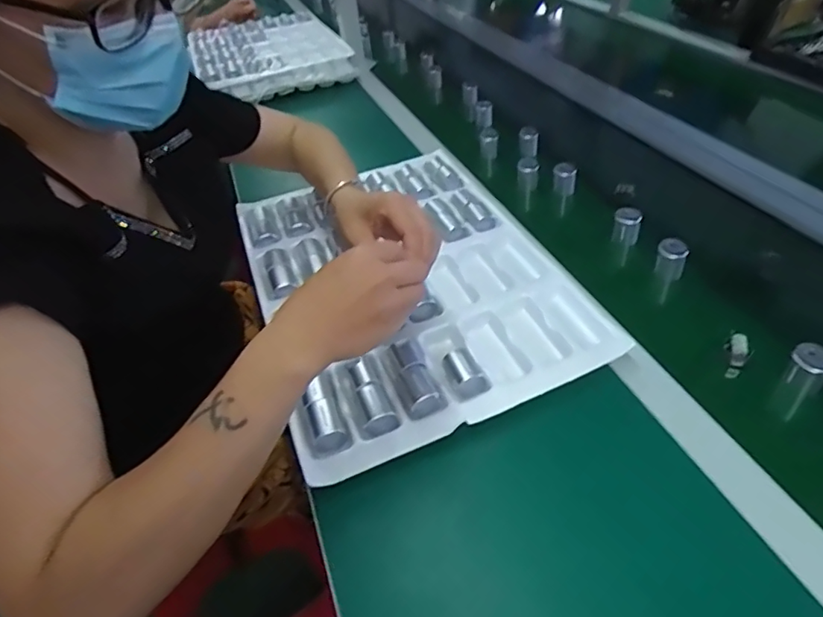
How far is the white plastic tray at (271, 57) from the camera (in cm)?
116.8
